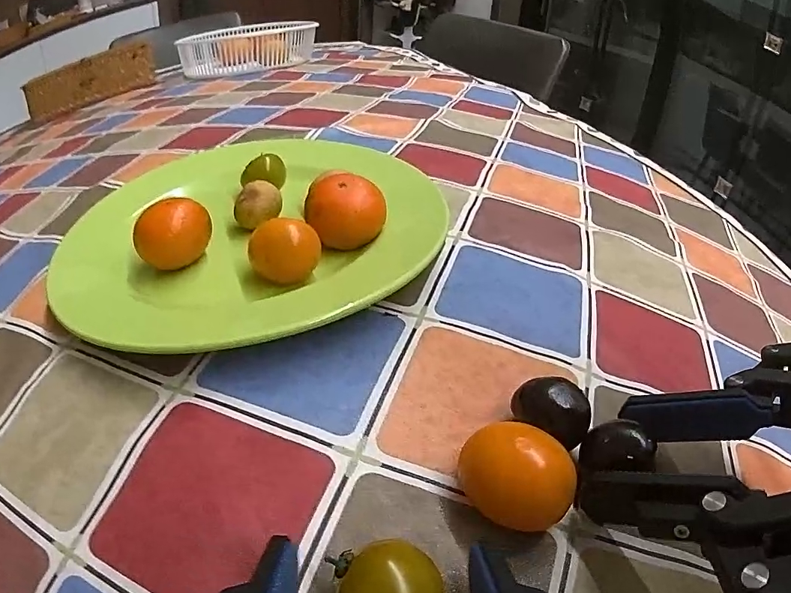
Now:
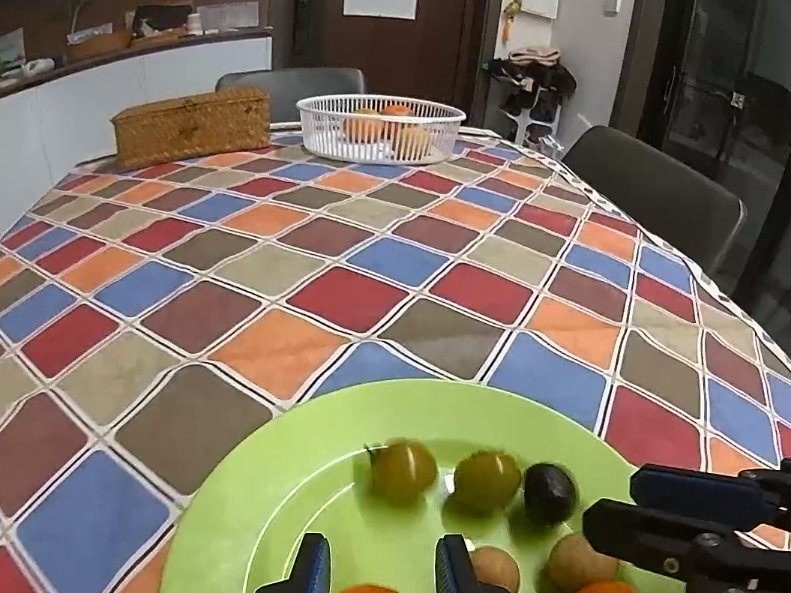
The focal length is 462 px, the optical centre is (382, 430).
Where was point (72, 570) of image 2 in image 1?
[3, 296]
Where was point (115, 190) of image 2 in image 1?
[29, 139]
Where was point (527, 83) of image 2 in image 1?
[406, 3]
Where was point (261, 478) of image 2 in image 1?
[126, 203]
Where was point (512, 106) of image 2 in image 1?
[396, 27]
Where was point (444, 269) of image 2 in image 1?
[280, 114]
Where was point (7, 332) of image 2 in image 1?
out of view
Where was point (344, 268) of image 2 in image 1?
[203, 127]
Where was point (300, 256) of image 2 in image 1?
[172, 129]
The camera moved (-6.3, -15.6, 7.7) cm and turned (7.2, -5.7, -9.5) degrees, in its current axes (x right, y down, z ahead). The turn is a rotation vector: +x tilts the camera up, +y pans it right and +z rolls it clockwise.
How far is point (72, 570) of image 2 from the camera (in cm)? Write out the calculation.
Match in image 1: (3, 296)
Lens distortion: too large to triangulate
Depth by eye: about 16.6 cm
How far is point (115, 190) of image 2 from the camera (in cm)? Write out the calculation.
Match in image 1: (29, 139)
Lens distortion: too large to triangulate
Depth by eye: about 50.0 cm
